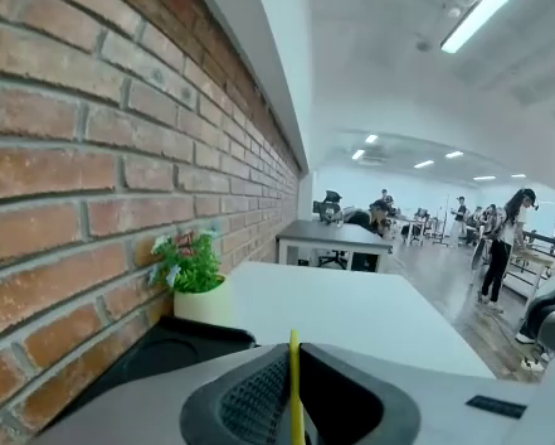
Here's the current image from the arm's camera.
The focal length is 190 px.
Looking at this photo, what's the depth of the point at 262,329? Report lengths in feet. Tell me briefly.
=> Close to 1.1 feet.
From where this photo was taken, how far away is the point at 446,204? Report lengths in feet. Tell me briefly.
=> Looks like 14.1 feet.
Is it more than 6.1 feet from the camera to the point at 381,98? Yes or no?
=> Yes
